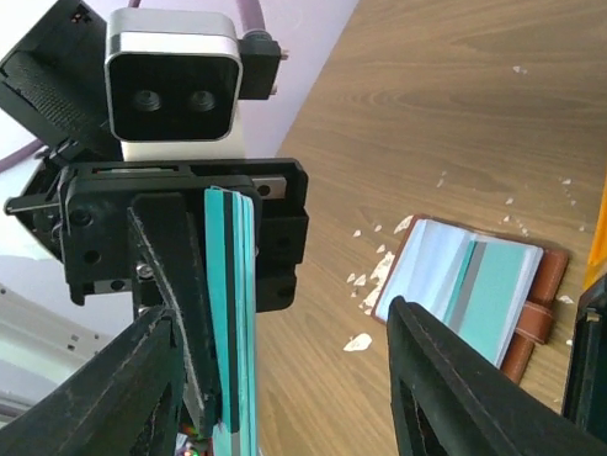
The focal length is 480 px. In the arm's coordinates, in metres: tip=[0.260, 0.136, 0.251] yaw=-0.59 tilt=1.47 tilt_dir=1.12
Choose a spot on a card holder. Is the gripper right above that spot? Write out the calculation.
Card holder: at (534, 324)
Where the gripper would land: below the picture
Gap right in the picture ≈ -0.043 m
Gap up in the picture ≈ 0.122 m
Picture right, in the arm's axes = (cos(yaw), sin(yaw)) = (cos(-0.59), sin(-0.59)) = (0.831, -0.556)
Picture up, in the arm's axes = (-sin(yaw), cos(yaw)) = (0.556, 0.831)
Move = gap right * picture right + gap up * picture up = -0.043 * (0.831, -0.556) + 0.122 * (0.556, 0.831) = (0.032, 0.125) m
Target = tip + move = (0.260, 0.136) + (0.032, 0.125) = (0.292, 0.261) m
Length of the move = sqrt(0.032^2 + 0.125^2) = 0.129 m
Lined up (within 0.02 m)? 0.129 >= 0.02, so no
